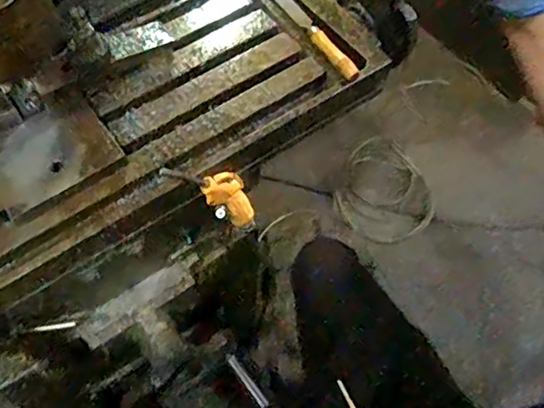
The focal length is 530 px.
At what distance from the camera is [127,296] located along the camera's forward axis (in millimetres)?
656

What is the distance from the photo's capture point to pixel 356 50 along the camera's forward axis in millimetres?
653

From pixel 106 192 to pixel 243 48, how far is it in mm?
247

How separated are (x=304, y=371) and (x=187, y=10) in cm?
49.8

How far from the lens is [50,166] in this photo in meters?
0.521

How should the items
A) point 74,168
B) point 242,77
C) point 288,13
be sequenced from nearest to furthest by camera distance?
point 74,168 < point 242,77 < point 288,13

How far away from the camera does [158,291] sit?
0.676m

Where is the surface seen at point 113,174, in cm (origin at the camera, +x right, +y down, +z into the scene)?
(-16.6, -3.1, 53.8)

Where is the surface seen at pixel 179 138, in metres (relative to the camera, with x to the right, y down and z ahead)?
(-0.101, -0.071, 0.570)

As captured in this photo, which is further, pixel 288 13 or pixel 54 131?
pixel 288 13

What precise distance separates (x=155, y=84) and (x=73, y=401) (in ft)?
1.390

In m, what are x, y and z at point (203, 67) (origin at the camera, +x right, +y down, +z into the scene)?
(-0.083, -0.161, 0.619)

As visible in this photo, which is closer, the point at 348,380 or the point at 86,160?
the point at 86,160

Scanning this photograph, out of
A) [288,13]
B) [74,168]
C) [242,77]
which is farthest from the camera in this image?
[288,13]

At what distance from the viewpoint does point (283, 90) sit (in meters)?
0.610

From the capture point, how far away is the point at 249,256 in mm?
773

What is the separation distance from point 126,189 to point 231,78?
7.20 inches

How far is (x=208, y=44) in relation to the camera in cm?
63.7

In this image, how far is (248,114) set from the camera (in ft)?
1.950

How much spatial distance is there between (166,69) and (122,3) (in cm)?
10.5

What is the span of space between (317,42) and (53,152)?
0.329m

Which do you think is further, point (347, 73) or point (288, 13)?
point (288, 13)

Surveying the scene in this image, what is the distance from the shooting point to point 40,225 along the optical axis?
511 millimetres
